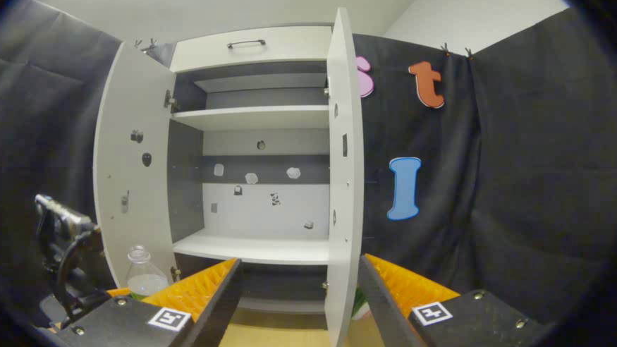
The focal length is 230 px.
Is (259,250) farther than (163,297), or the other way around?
(259,250)

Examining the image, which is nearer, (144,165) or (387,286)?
(387,286)

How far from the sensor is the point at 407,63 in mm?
890

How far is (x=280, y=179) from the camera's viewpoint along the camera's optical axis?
792 mm

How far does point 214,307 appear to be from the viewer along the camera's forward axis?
83mm

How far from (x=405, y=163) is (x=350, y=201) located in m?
0.70

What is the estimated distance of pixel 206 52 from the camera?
0.52m

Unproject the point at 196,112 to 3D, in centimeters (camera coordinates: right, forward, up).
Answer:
(-30.7, 54.6, 19.0)

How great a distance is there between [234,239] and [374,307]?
688 millimetres

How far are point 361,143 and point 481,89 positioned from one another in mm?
1088

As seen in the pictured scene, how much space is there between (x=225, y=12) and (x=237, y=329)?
8.493ft

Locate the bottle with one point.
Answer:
(144, 274)

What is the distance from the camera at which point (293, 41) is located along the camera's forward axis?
0.54 metres

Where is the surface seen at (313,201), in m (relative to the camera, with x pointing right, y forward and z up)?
(0.018, 0.800, -0.113)

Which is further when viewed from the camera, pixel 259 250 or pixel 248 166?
pixel 248 166

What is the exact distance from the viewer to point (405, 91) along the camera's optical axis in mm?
887

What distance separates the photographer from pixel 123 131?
344 mm

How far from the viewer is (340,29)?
1.019ft
